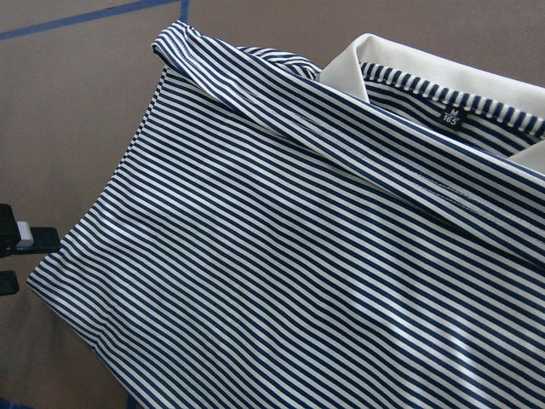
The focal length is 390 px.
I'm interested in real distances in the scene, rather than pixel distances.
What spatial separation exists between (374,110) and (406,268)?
4.05 inches

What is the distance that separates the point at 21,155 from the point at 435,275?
0.412 metres

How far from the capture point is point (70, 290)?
32.2 centimetres

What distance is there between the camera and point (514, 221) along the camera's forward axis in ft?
0.730

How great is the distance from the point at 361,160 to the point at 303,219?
54 millimetres

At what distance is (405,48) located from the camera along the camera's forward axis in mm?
274

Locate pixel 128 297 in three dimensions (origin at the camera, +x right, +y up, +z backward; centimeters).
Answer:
(-11.4, -7.4, -30.9)

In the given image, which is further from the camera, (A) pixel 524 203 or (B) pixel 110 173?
(B) pixel 110 173

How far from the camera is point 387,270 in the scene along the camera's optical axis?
9.64 inches

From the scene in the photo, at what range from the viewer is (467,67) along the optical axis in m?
0.259

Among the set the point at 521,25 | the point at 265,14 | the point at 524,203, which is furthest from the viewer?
the point at 265,14

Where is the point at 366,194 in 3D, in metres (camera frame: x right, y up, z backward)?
(0.060, 0.006, -0.255)

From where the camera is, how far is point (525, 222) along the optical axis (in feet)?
0.723

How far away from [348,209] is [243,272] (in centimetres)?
8.7

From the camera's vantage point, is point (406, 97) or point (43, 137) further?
point (43, 137)

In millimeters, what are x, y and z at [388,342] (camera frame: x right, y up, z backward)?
(69, -83, -235)

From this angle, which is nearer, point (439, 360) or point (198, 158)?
point (439, 360)

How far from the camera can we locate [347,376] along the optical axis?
0.243 metres

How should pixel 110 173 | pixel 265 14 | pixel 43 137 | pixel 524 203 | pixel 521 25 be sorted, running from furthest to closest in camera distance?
pixel 43 137 → pixel 110 173 → pixel 265 14 → pixel 521 25 → pixel 524 203

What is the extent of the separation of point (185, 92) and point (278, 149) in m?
0.095

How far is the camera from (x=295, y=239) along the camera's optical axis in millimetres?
268

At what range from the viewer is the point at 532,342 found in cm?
21.6

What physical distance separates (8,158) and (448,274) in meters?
0.439
